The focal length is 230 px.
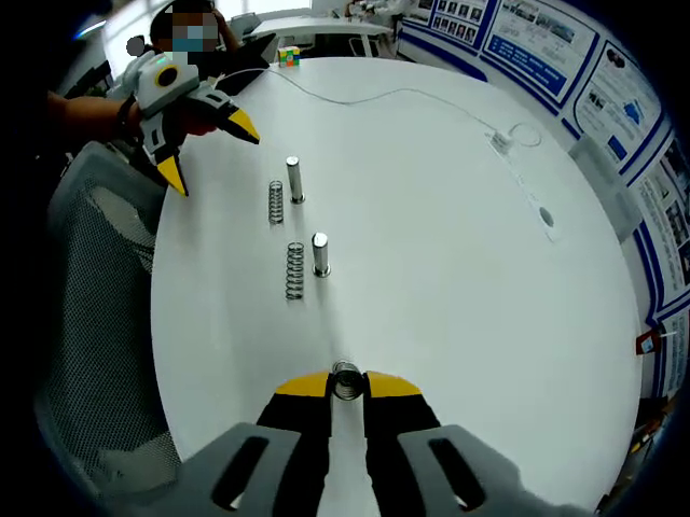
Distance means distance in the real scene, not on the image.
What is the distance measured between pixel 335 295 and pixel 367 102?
0.367 m

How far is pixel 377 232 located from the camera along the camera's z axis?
0.233 metres

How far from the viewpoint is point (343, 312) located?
0.198 metres

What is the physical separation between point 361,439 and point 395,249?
7.30 inches

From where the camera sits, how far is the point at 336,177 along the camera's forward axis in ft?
0.852

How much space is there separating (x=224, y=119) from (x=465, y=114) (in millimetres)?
487

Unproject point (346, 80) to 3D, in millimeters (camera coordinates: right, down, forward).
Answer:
(-5, -429, 396)

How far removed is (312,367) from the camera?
17.7cm

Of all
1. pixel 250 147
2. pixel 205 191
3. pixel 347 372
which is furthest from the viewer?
pixel 250 147

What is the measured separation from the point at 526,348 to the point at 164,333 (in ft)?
1.317

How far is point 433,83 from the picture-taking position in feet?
1.483

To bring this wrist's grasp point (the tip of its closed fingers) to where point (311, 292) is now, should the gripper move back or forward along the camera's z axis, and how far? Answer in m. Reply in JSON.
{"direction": "forward", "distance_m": 0.077}

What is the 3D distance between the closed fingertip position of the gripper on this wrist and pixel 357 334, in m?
0.066

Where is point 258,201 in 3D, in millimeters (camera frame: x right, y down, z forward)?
(-103, -73, 238)

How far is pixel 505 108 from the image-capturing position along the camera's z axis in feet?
1.578

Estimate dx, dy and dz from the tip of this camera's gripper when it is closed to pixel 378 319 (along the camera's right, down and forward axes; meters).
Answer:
(0.023, -0.014, 0.072)

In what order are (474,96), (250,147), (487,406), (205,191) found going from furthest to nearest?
(474,96) → (250,147) → (205,191) → (487,406)

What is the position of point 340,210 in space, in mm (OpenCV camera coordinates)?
(-9, -60, 240)

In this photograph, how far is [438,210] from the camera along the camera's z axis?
0.830ft

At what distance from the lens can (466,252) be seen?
0.767ft

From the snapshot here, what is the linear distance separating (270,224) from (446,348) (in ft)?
0.711

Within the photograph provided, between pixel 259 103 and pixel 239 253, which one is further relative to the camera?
pixel 259 103

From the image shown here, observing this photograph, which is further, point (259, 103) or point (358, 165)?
point (259, 103)

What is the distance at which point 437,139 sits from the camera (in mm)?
318

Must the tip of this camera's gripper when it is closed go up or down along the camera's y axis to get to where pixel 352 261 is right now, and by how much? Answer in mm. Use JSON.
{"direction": "up", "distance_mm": 66}

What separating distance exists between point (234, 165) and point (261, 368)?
0.840 feet

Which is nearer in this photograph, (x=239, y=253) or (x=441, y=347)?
(x=441, y=347)
